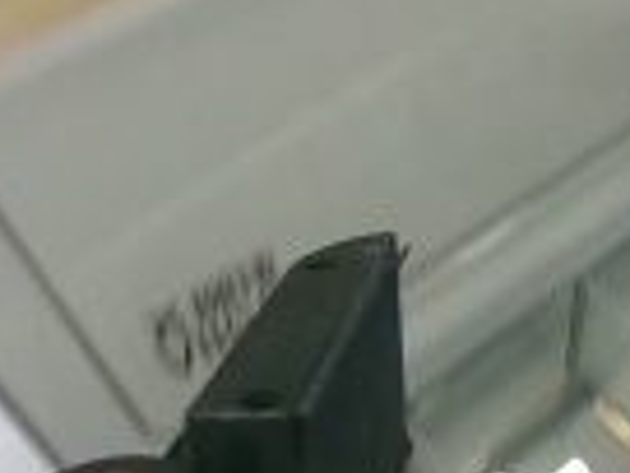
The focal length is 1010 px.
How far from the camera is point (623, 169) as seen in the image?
221 mm

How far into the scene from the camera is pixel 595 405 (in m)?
0.23

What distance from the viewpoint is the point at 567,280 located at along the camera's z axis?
20.5 cm

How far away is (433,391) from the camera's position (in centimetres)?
20.2

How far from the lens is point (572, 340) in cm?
22.0

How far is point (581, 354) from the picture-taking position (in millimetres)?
223

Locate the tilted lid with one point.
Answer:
(326, 76)

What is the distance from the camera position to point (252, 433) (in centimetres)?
7.3
